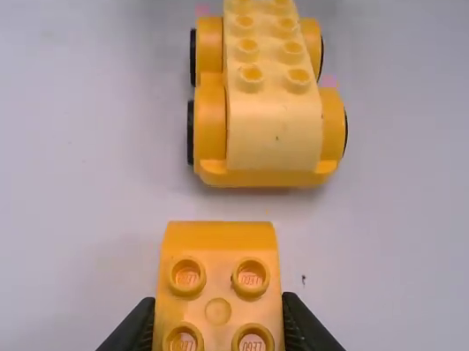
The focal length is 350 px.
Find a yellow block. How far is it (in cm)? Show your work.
Location: (218, 338)
Opposite edges: (155, 309), (281, 309)
Apparent size = 281 − 155 = 126 px
Actual size ≈ 3.1 cm
Distance from the camera = focal length × actual size ÷ apparent size = 350 × 3.1 ÷ 126 = 8.6 cm
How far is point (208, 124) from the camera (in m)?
0.122
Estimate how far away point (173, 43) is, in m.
0.194
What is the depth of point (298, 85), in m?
0.116
